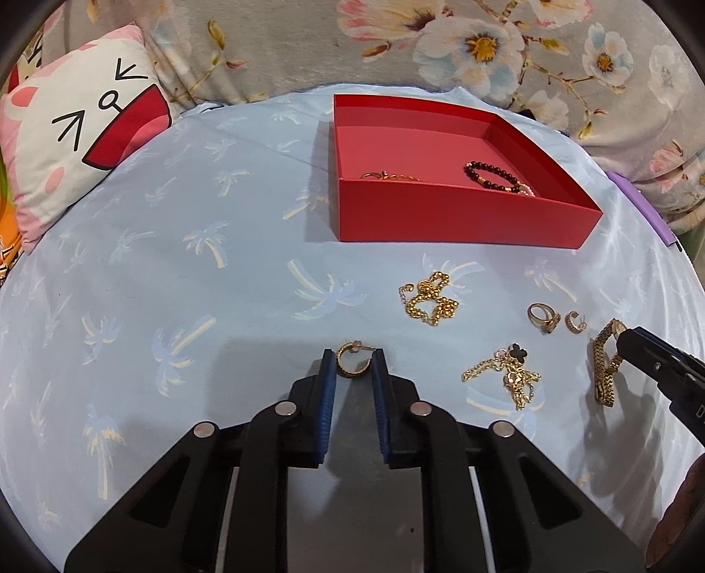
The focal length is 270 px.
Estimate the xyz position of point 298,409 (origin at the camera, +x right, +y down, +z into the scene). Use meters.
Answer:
(-0.017, 0.038, 0.076)

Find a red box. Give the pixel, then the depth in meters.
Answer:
(462, 216), 0.168 meters

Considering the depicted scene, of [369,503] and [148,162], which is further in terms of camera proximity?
[148,162]

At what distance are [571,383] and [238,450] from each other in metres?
0.177

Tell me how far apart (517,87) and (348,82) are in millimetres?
348

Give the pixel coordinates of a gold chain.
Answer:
(431, 304)

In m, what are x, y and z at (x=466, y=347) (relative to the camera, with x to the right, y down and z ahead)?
(0.062, 0.033, 0.136)

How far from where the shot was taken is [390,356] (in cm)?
13.2

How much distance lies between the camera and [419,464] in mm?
65

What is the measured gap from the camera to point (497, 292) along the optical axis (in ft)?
0.529

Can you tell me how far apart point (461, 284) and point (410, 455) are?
0.124 m

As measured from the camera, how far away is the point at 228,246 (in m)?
0.176

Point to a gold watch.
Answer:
(605,366)

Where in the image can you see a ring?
(541, 318)

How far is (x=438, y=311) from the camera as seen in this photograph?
14.9cm

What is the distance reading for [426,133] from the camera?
32.2 cm

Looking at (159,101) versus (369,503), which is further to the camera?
(159,101)

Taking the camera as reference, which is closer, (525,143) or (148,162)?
(525,143)

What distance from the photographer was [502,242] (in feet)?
0.624

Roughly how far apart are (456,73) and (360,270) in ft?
1.576

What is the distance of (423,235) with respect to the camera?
181 millimetres

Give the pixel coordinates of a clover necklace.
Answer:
(510,374)

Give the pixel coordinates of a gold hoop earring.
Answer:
(352, 364)
